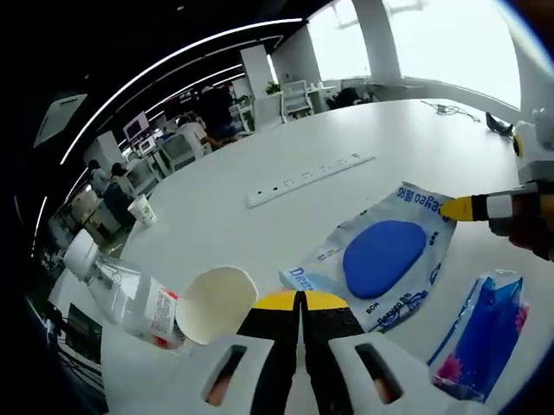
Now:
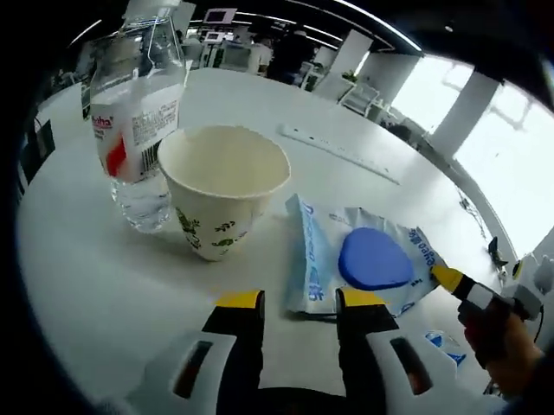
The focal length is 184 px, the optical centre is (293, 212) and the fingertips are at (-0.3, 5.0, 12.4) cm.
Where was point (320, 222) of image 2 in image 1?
[315, 271]
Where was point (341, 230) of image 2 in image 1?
[335, 261]
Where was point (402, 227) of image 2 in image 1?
[388, 197]
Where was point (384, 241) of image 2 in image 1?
[380, 230]
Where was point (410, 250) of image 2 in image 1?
[409, 211]
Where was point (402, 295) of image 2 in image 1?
[426, 263]
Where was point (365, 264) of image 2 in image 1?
[371, 270]
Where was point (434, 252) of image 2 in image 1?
[433, 194]
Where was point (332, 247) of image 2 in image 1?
[339, 281]
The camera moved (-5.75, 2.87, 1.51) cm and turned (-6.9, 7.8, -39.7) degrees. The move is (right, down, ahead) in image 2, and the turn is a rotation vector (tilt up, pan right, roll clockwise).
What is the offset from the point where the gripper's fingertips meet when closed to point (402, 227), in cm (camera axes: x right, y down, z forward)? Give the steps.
Match in image 1: (388, 197)
Lens distortion: too large to triangulate
Depth by eye ≈ 22.7 cm
Right of the camera ≈ 15.5 cm
Down from the camera ≈ 2.1 cm
From the fingertips = (right, down, depth) − fingertips = (15.5, 2.1, 22.7) − (-0.3, 5.0, 12.4) = (15.8, -2.9, 10.3) cm
Between the fingers? no
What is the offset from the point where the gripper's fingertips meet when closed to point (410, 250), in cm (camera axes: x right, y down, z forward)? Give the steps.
Match in image 1: (409, 211)
Lens distortion: too large to triangulate
Depth by eye ≈ 20.3 cm
Right of the camera ≈ 15.5 cm
Down from the camera ≈ 5.0 cm
From the fingertips = (right, down, depth) − fingertips = (15.5, 5.0, 20.3) − (-0.3, 5.0, 12.4) = (15.8, 0.0, 7.9) cm
Between the fingers? no
